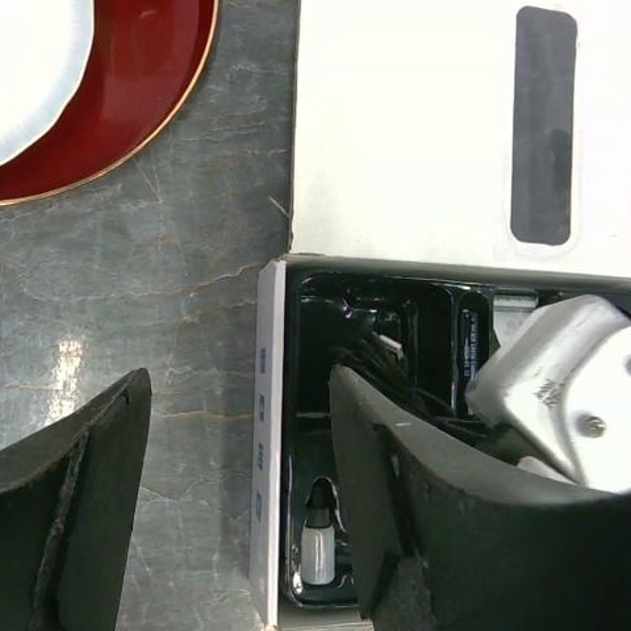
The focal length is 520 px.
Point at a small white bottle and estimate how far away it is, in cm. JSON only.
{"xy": [318, 533], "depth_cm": 29.6}
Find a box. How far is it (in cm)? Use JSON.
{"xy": [412, 183], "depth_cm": 30.9}
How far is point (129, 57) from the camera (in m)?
0.34
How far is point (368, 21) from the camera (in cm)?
30.7
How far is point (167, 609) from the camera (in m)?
0.33
